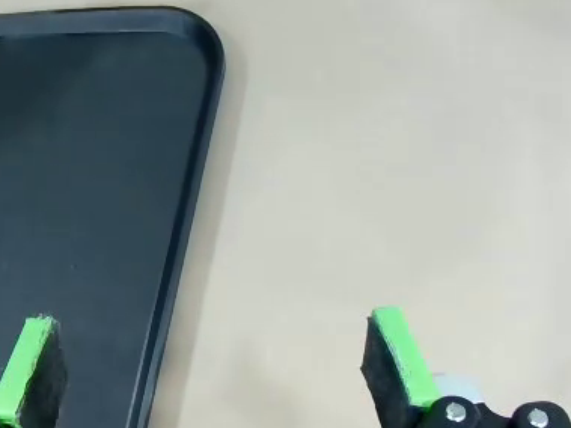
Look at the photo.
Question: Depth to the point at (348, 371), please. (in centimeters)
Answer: Roughly 28.6cm from the viewpoint.

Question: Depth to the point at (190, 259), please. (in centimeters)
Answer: Roughly 31.6cm from the viewpoint.

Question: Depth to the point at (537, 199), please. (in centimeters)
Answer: Roughly 30.5cm from the viewpoint.

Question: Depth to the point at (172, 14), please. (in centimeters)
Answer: Roughly 36.7cm from the viewpoint.

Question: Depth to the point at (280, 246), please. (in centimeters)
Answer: Roughly 31.4cm from the viewpoint.

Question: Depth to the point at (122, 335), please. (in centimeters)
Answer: Roughly 30.2cm from the viewpoint.

